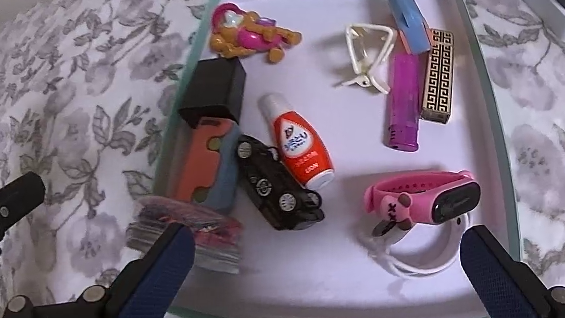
To fit around the black toy car at 288,205, the fingers should spread 2.9 centimeters.
In reality, the orange bottle at 303,151 is 2.7 centimeters wide.
The actual distance between the black toy car at 288,205 and the orange bottle at 303,151 is close to 3.9 centimeters.
